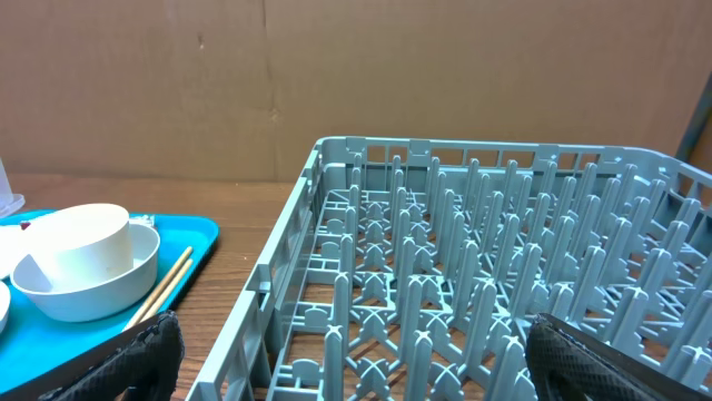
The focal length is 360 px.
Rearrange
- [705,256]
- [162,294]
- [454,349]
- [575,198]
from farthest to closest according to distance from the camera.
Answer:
[575,198] → [705,256] → [162,294] → [454,349]

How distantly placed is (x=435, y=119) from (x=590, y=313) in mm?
351

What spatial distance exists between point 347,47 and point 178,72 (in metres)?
0.270

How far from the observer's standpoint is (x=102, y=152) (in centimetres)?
64.2

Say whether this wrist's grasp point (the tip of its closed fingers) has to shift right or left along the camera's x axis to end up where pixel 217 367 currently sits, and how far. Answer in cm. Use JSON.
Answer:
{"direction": "left", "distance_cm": 6.7}

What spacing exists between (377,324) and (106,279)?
0.806ft

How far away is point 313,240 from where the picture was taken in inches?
17.03

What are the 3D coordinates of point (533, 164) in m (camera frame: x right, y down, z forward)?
(0.267, -0.051, 0.532)

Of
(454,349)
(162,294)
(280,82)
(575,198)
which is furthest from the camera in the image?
(280,82)

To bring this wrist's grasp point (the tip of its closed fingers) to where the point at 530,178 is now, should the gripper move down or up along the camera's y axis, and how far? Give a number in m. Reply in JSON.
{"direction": "up", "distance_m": 0.064}

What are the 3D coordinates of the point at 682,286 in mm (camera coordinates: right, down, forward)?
(345, 92, 374)

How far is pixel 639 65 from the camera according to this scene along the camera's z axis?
0.538 m

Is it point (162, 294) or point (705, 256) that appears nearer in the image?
point (162, 294)

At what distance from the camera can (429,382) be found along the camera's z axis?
0.263m

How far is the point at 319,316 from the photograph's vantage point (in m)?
0.310

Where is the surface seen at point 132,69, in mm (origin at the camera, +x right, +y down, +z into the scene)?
(-349, -205, 567)

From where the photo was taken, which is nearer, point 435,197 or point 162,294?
point 162,294

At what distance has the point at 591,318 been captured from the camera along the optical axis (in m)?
0.342

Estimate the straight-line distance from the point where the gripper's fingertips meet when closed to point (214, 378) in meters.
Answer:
0.114

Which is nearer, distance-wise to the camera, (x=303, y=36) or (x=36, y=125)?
(x=303, y=36)

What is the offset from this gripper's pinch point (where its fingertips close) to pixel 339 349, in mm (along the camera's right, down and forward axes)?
(-7, 52, 114)

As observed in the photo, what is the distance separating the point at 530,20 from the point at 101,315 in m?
0.638

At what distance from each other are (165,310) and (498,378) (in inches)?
11.52

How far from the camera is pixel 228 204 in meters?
0.562

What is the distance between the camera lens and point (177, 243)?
1.486 ft

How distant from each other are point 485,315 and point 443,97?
0.408 m

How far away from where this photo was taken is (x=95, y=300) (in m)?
0.317
